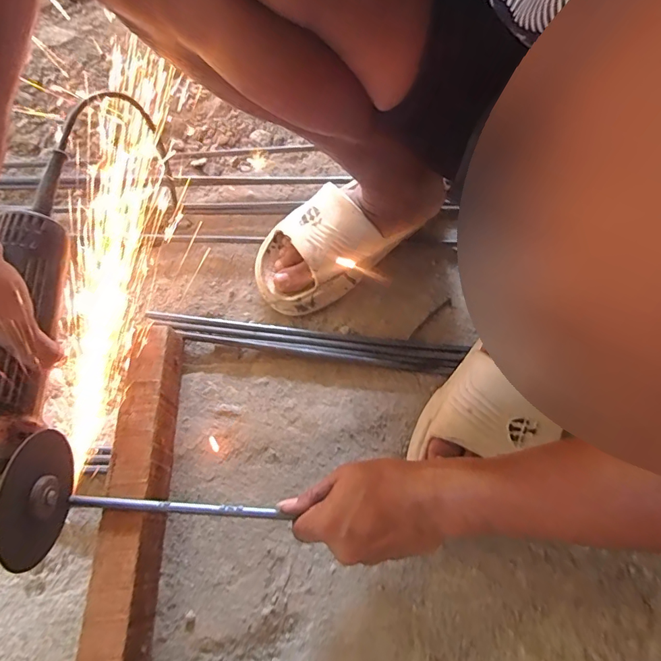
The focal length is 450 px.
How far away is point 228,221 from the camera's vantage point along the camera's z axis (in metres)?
0.60

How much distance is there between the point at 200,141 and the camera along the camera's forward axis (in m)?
0.72

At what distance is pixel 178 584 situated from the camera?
39.9 centimetres

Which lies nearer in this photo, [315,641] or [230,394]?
[315,641]

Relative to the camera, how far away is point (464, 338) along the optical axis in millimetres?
503

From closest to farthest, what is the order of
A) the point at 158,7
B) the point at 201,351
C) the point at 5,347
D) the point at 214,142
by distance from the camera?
the point at 158,7 → the point at 5,347 → the point at 201,351 → the point at 214,142

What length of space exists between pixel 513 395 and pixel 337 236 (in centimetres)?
24.2

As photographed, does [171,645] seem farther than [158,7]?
Yes

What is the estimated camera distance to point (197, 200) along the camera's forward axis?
0.64 meters

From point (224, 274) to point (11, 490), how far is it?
0.33 metres

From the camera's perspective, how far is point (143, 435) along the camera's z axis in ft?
1.31

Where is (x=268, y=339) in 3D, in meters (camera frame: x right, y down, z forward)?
(-0.069, 0.010, 0.496)

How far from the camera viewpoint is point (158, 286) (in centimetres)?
56.0

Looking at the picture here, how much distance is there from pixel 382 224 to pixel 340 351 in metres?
0.15

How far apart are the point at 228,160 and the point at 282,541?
0.53 metres

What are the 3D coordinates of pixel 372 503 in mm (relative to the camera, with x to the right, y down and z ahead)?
(32, 130, 337)

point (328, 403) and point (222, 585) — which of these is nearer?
point (222, 585)

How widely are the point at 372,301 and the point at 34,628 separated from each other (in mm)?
448

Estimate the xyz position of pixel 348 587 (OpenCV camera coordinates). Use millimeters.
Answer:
(16, 228, 398)

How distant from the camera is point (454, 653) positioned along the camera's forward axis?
0.38m

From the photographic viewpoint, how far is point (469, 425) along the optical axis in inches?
15.84

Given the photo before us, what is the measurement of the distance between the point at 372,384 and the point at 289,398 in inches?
3.54

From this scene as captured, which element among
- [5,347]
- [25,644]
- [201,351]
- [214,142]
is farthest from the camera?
[214,142]
